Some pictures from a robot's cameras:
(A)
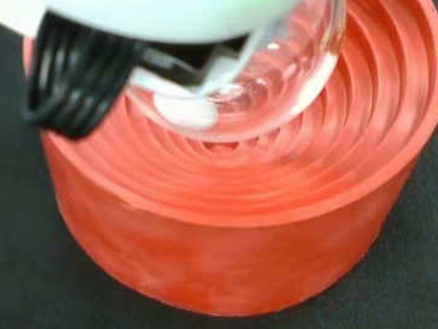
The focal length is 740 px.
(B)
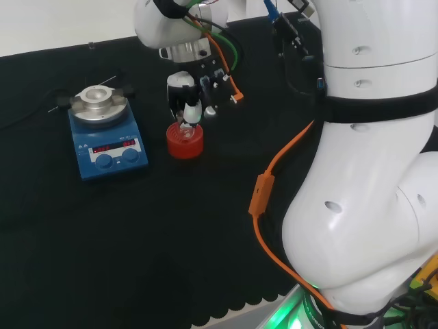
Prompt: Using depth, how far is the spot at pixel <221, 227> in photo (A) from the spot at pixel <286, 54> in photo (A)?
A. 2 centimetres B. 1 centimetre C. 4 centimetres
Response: C

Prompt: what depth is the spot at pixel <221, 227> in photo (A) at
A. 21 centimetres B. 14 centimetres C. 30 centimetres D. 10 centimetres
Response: B

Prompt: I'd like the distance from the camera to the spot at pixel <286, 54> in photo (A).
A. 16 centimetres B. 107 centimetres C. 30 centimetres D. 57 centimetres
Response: A

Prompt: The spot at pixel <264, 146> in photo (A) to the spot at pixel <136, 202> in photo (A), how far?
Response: 4 centimetres

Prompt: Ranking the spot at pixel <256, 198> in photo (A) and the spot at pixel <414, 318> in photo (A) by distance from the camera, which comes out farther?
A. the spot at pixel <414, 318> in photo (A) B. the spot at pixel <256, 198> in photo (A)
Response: A

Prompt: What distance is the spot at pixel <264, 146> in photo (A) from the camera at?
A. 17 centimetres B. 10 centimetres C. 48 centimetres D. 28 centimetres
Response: A

